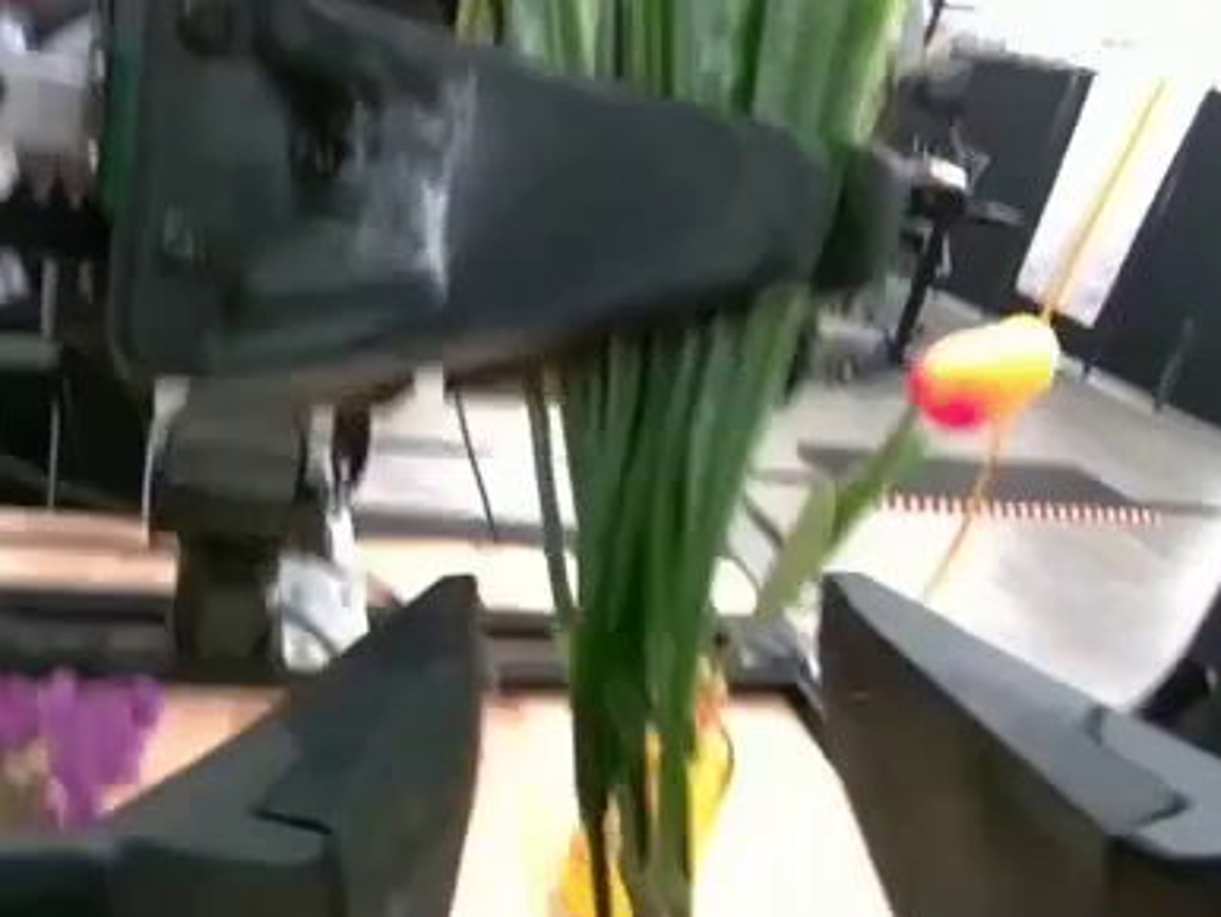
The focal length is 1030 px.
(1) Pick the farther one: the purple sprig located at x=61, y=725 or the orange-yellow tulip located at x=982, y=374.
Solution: the purple sprig
